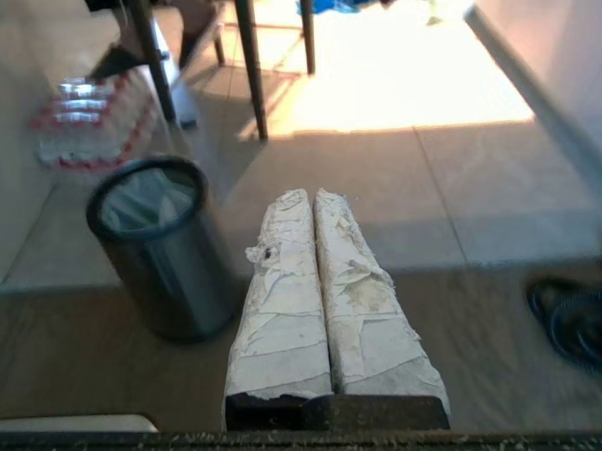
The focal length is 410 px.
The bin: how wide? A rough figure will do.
186 millimetres
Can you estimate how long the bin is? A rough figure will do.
371 millimetres
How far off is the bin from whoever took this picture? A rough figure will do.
770 millimetres
